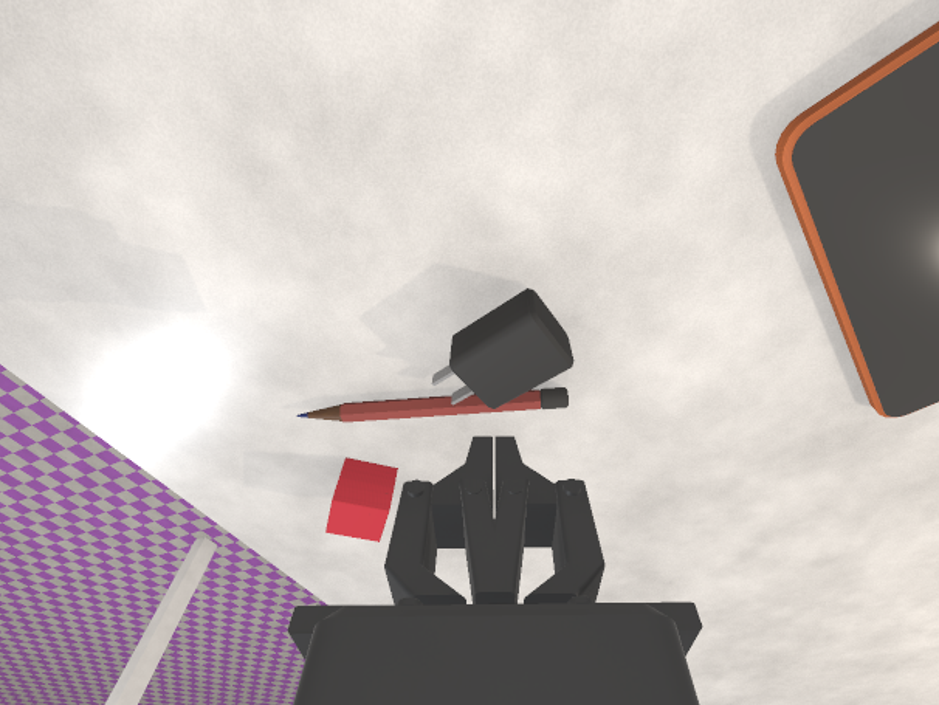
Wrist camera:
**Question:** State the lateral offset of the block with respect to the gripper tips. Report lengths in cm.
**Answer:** left by 6.3 centimeters

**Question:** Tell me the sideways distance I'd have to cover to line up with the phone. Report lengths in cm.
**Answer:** right by 13.7 centimeters

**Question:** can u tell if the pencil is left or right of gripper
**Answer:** left

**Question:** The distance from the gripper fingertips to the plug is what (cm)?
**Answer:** about 4.4 centimeters

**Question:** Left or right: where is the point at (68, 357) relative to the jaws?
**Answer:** left

